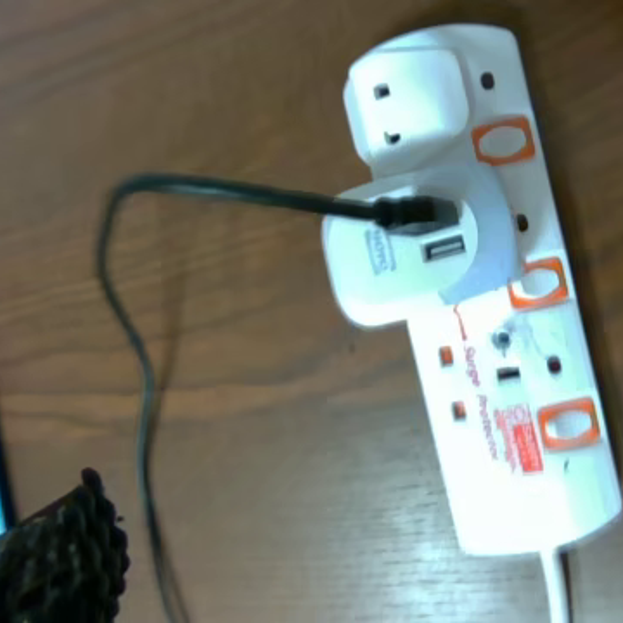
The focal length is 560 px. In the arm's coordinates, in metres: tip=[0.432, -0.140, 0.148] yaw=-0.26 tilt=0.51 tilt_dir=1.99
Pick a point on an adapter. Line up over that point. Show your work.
Adapter: at (391, 260)
Where the gripper would land: (489, 387)
Offset right in the image ≈ -0.029 m
Offset up in the image ≈ 0.047 m
Image right, in the arm's axes = (cos(yaw), sin(yaw)) = (cos(-0.26), sin(-0.26)) = (0.966, -0.257)
Image up, in the arm's axes = (-sin(yaw), cos(yaw)) = (0.257, 0.966)
Move = offset right · image right + offset up · image up = -0.029 · (0.966, -0.257) + 0.047 · (0.257, 0.966) = (-0.016, 0.053) m
Target = tip + move = (0.432, -0.140) + (-0.016, 0.053) = (0.416, -0.087) m
Length of the move = √((-0.016)² + 0.053²) = 0.055 m
Already lined up (within 0.02 m)? 0.055 ≥ 0.02, so no
